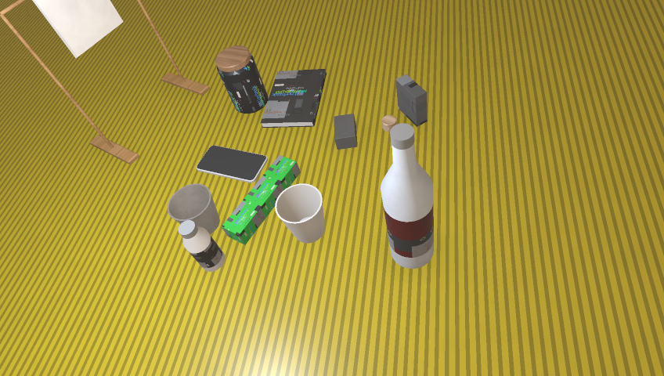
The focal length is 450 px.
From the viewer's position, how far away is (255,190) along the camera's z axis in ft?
2.96

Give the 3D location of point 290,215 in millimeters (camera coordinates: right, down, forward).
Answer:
(-79, 53, 850)

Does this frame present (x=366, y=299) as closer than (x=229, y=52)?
Yes

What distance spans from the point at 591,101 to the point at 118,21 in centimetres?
103.2

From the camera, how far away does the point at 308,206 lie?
33.86 inches

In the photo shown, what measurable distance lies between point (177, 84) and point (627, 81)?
107.6 cm

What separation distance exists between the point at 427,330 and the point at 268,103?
65.2cm

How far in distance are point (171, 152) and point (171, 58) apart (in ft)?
0.86

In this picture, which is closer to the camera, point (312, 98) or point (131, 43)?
point (312, 98)

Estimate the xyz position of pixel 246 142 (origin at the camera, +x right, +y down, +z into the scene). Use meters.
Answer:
(-0.199, -0.107, 1.047)

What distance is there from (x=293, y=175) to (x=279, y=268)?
8.09 inches

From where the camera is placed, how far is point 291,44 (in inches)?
49.28

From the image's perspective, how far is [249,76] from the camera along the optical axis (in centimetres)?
102.5

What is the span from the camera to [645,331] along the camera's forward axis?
65.4 centimetres

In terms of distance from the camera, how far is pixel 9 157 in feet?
3.85

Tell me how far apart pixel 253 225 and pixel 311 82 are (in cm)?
42.1

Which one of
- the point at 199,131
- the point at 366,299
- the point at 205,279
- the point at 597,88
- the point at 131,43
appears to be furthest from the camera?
the point at 131,43

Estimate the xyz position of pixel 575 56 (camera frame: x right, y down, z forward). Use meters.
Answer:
(0.553, -0.299, 1.021)

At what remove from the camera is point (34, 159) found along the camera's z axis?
45.31 inches

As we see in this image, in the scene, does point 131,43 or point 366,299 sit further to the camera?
point 131,43

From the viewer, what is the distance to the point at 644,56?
0.98m

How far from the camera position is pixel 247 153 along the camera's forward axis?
1013 millimetres

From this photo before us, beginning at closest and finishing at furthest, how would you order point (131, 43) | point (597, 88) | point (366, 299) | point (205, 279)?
1. point (366, 299)
2. point (205, 279)
3. point (597, 88)
4. point (131, 43)
